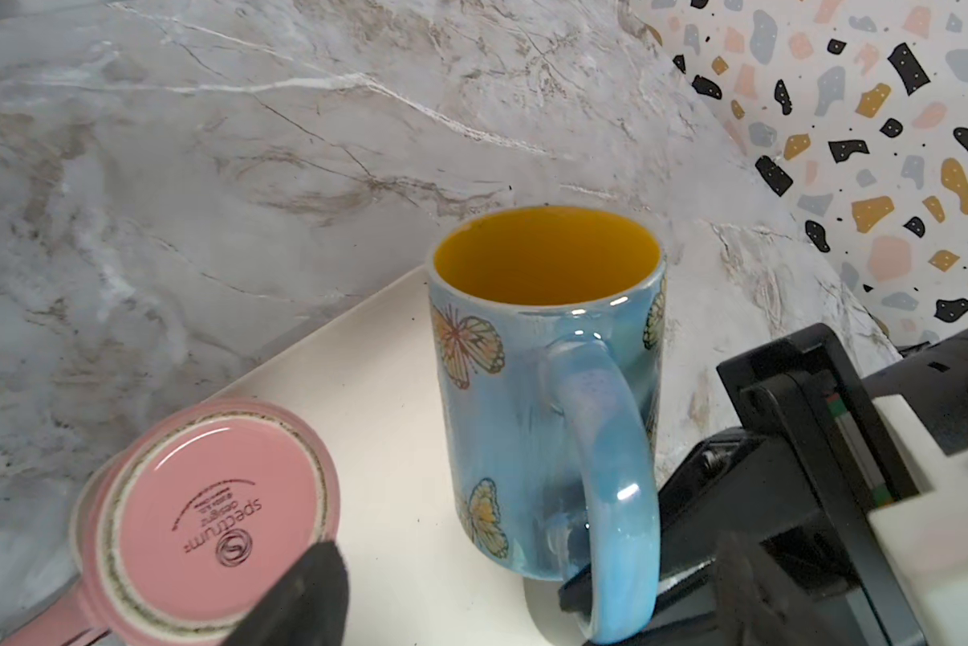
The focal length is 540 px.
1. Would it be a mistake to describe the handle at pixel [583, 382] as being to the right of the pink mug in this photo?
No.
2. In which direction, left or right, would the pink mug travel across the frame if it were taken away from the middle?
Left.
